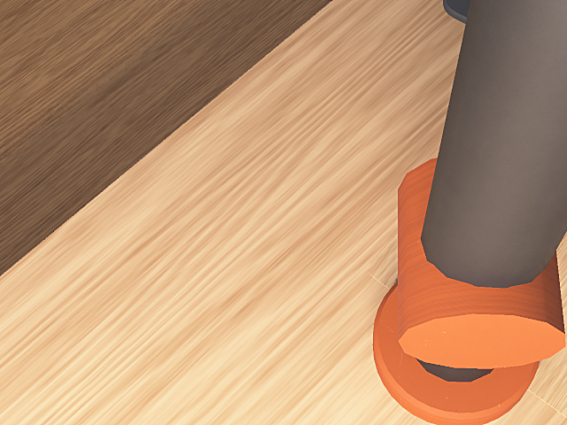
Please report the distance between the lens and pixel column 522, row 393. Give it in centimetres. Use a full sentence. Along the camera's viewing axis, pixel column 522, row 393 is 62.4 cm out.
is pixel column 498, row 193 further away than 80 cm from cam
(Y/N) N.
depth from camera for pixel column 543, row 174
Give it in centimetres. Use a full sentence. The distance from the camera to pixel column 543, row 174 is 35.5 cm.
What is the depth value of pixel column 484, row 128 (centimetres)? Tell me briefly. The camera depth at pixel column 484, row 128 is 34.7 cm.
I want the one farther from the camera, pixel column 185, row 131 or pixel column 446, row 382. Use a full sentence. Comparing pixel column 185, row 131 with pixel column 446, row 382, the object at greater depth is pixel column 185, row 131.
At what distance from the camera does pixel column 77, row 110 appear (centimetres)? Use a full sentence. Pixel column 77, row 110 appears at a camera distance of 163.9 cm.
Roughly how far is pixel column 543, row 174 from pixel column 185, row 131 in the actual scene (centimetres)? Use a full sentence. Pixel column 543, row 174 and pixel column 185, row 131 sit about 50.9 cm from each other.
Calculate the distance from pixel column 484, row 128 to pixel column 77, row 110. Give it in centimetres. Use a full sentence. distance from pixel column 484, row 128 to pixel column 77, row 110 is roughly 139.9 cm
